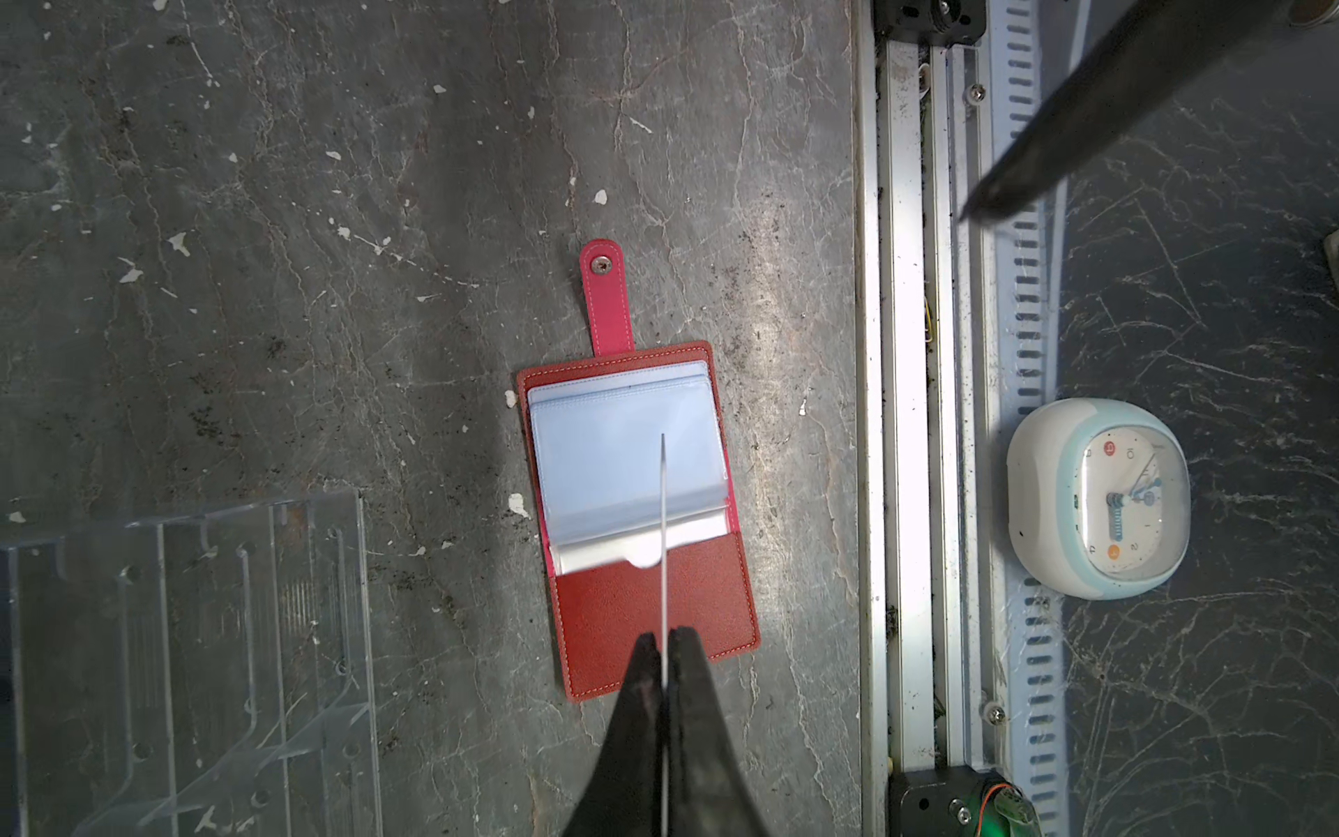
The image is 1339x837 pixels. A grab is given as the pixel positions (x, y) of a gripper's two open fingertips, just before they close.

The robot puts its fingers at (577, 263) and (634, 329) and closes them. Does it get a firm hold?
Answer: No

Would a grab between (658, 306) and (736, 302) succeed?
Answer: No

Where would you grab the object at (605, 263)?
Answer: [[564, 303], [646, 291]]

